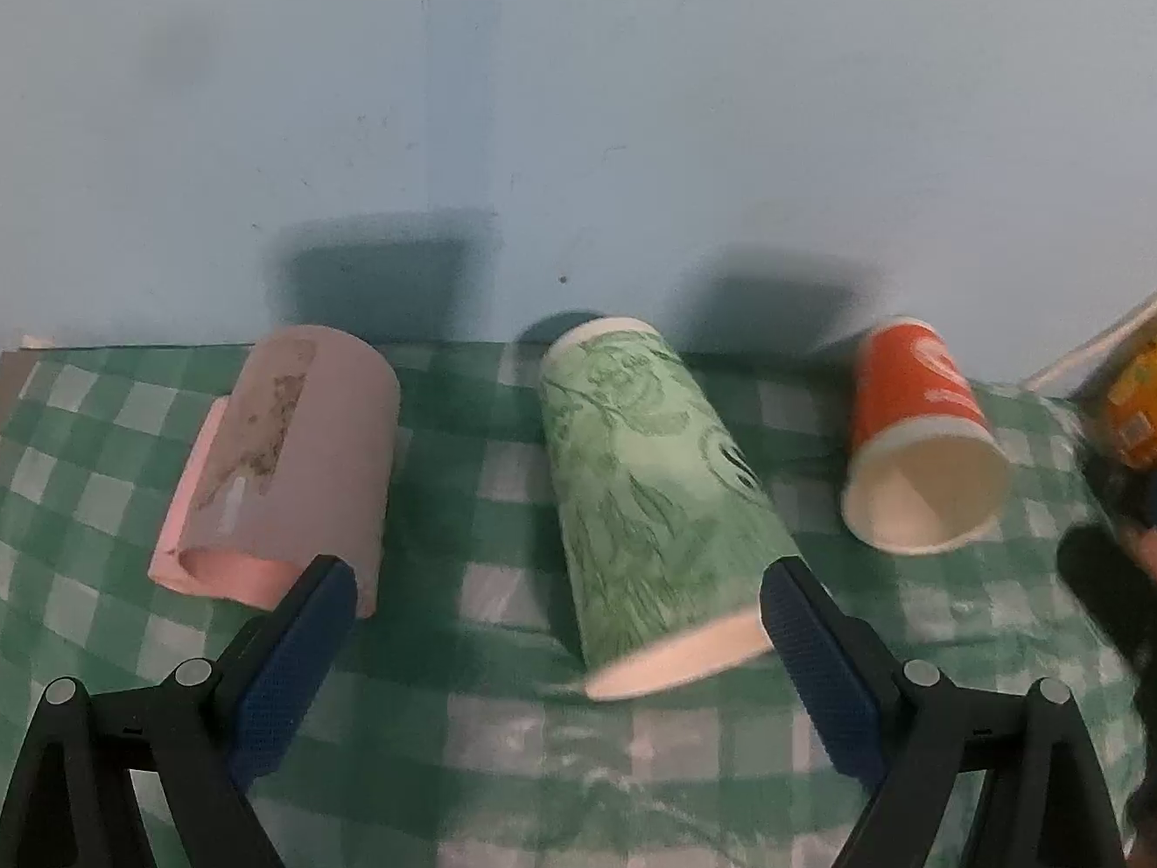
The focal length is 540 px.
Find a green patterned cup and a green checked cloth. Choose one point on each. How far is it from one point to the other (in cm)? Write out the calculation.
Green patterned cup: pixel (647, 493), depth ≈ 15.3 cm
Green checked cloth: pixel (559, 824), depth ≈ 14.9 cm
Gap in the image plane ≈ 12.5 cm
Depth gap = 15.3 − 14.9 = 0.4 cm
Straight-line distance = √(gap in the image plane² + depth gap²) = √(12.5² + 0.4²) = 12.5 cm
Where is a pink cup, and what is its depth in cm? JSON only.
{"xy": [296, 457], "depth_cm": 14.9}
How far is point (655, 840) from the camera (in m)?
0.147
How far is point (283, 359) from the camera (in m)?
0.166
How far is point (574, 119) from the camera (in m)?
0.174
